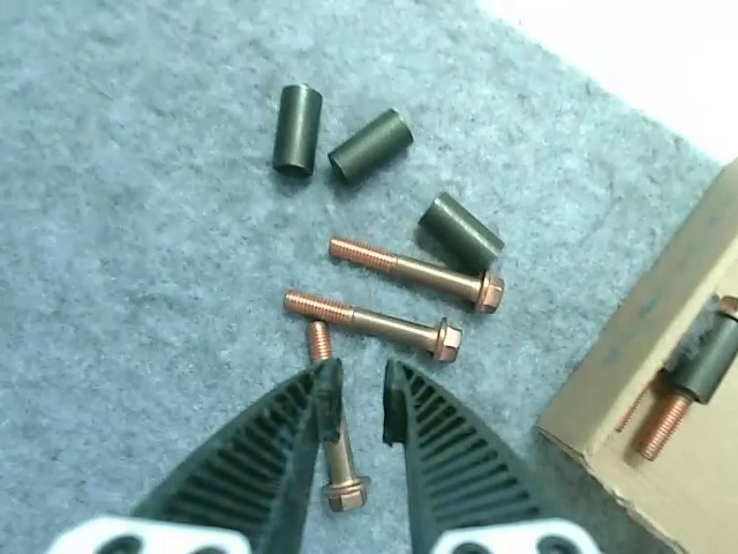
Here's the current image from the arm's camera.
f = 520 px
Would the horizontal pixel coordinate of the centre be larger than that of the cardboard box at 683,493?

No

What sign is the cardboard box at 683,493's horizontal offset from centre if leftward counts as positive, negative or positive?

Negative

